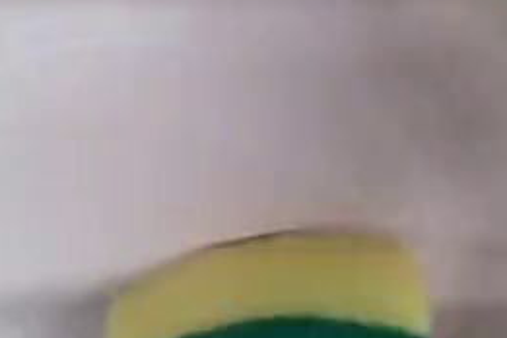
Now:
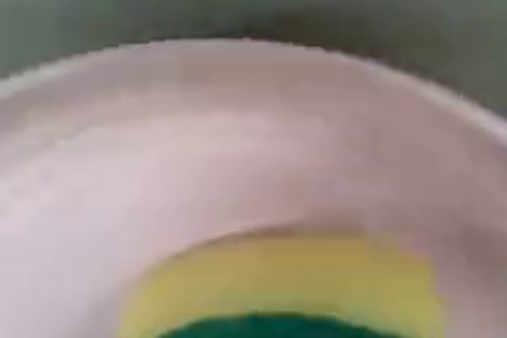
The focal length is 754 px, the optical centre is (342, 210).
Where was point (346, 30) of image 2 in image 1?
out of view
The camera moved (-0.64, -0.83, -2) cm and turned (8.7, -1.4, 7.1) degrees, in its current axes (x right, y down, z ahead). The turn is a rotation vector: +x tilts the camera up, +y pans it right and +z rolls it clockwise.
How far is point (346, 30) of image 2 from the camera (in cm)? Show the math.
Match in image 1: out of view, so can't triangulate
Depth ≈ 15.5 cm
